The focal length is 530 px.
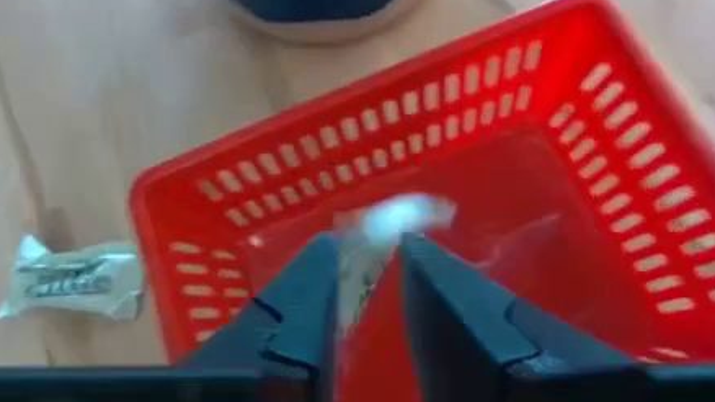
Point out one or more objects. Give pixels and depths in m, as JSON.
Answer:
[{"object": "red basket", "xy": [660, 231], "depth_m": 0.165}]

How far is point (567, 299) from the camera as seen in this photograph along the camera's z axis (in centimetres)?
18.5

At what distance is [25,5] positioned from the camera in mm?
247

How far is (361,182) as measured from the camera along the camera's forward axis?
0.651ft

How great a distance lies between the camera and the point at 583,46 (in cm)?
16.3

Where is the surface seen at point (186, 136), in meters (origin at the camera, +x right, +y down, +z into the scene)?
(-0.072, -0.027, 0.219)

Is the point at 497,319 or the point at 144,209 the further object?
the point at 144,209

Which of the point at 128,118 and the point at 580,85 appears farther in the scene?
the point at 128,118

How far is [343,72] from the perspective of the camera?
8.65 inches

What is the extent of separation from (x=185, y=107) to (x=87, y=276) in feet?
0.259

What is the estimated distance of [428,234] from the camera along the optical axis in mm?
196

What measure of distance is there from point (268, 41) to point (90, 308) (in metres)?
0.131

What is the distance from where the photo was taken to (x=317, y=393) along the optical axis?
0.215ft

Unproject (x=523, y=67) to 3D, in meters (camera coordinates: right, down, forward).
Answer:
(0.053, -0.043, 0.173)

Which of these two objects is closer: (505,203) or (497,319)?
(497,319)

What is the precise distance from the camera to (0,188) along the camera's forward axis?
22.1 cm

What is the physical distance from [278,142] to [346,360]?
7.9 cm

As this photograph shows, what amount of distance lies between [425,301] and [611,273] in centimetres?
12.1
